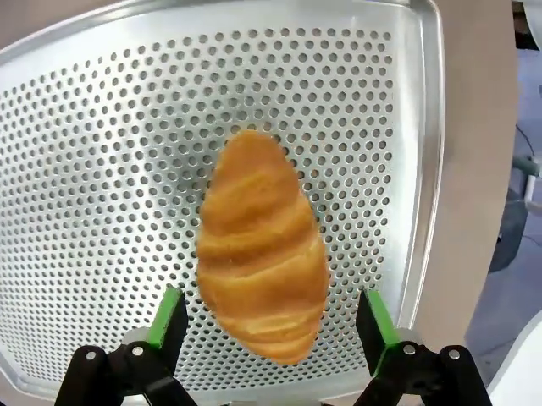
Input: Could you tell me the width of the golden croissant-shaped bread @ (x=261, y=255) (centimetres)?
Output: 6.4
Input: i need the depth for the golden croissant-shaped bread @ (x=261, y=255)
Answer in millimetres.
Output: 134
